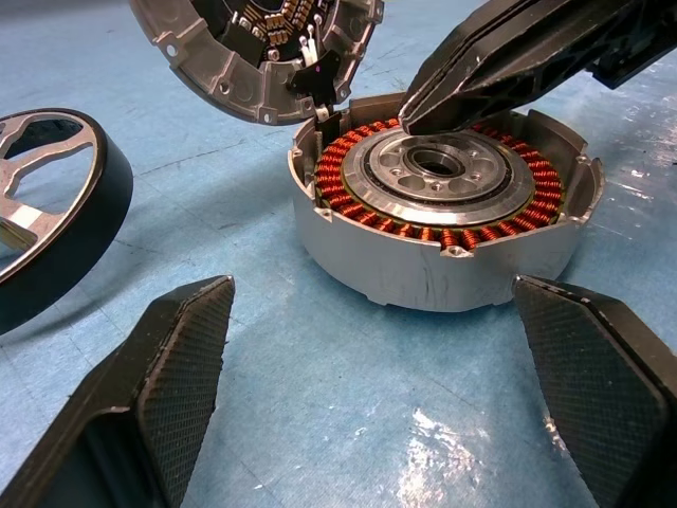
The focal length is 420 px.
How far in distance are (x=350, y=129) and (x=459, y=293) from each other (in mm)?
83

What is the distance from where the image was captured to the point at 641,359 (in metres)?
0.063

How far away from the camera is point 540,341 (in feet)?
0.306

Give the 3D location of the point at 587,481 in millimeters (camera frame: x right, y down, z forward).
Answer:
(46, 41, 75)

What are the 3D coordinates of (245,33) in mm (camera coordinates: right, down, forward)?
(-28, -69, 127)

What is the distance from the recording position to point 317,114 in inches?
5.80

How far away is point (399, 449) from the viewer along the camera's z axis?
0.096 meters

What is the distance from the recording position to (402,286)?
11.0 cm

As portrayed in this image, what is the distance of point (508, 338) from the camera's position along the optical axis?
117 millimetres

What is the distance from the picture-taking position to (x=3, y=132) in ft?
0.455

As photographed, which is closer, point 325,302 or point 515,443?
point 515,443

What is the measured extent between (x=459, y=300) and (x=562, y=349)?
0.030m

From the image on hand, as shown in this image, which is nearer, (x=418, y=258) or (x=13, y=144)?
(x=418, y=258)

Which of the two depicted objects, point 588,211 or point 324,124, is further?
point 324,124

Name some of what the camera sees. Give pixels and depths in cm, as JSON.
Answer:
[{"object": "housing", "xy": [444, 232], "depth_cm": 11.2}]

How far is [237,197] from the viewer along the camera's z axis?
0.169 m
